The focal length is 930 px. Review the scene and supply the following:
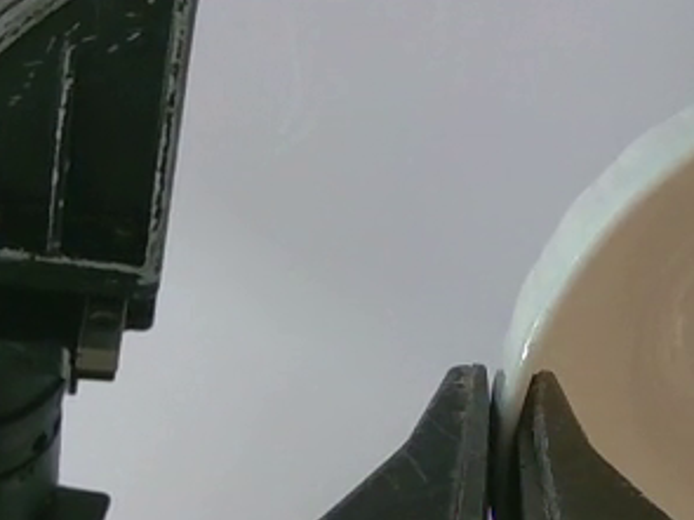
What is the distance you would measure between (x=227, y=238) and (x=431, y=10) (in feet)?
0.612

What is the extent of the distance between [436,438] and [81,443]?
1.899 feet

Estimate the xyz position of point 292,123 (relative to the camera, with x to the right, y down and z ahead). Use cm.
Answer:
(-3.0, -8.0, 56.2)

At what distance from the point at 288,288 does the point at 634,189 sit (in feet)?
1.593

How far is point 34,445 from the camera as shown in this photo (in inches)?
11.13

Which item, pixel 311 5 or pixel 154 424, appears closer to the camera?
pixel 311 5

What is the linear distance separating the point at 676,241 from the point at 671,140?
0.076 ft

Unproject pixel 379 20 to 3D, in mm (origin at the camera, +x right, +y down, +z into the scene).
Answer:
(20, -137, 536)

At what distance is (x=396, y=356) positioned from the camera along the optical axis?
0.622 metres

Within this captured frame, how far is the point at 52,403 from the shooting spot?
280 mm

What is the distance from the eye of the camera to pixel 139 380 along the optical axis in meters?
0.635

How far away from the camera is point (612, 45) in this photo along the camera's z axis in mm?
532

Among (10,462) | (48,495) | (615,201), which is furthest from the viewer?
(48,495)

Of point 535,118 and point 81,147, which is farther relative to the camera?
point 535,118

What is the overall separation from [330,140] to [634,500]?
488 millimetres

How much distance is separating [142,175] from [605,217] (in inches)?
5.11

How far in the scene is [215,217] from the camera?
1.922ft

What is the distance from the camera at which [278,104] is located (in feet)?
1.831

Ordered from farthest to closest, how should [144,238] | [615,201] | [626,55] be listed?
[626,55], [144,238], [615,201]

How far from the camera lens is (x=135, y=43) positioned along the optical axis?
213 mm

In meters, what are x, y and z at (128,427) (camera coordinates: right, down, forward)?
(-0.141, 0.110, 0.642)

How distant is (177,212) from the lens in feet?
1.915
